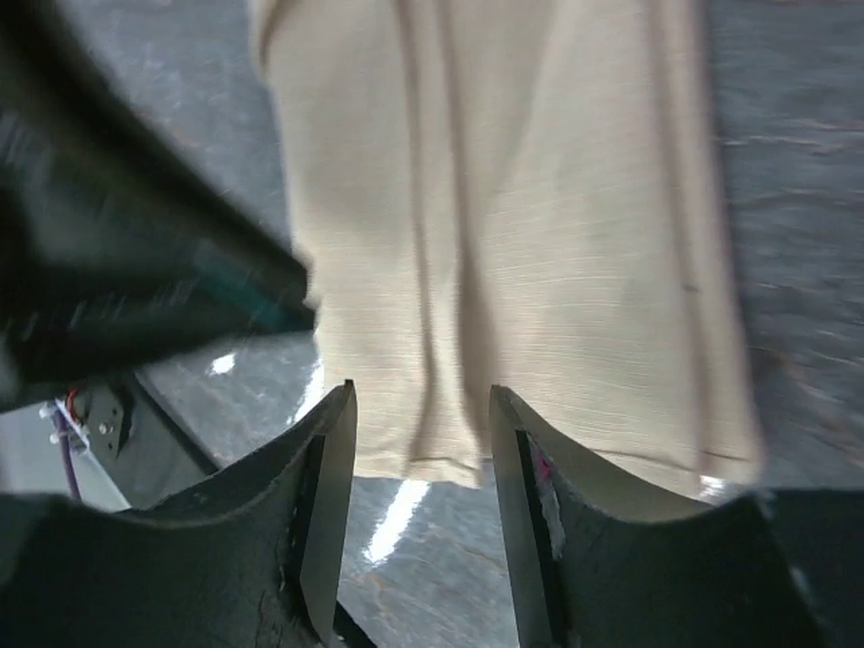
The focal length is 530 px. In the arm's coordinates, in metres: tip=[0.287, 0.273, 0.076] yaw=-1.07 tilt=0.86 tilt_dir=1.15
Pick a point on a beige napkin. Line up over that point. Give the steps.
Beige napkin: at (505, 199)
Where the gripper would land: (522, 349)
Offset right in the image ≈ -0.008 m
Offset up in the image ≈ 0.056 m
Image right, in the arm's axes = (cos(yaw), sin(yaw)) = (cos(-1.07), sin(-1.07)) = (0.480, -0.877)
Image up, in the arm's axes = (-sin(yaw), cos(yaw)) = (0.877, 0.480)
Move = offset right * image right + offset up * image up = -0.008 * (0.480, -0.877) + 0.056 * (0.877, 0.480) = (0.045, 0.034) m
New position = tip + move = (0.287, 0.273) + (0.045, 0.034) = (0.332, 0.307) m
Distance to move = sqrt(0.045^2 + 0.034^2) = 0.056 m
Lined up to begin with (within 0.02 m)? 0.056 >= 0.02, so no
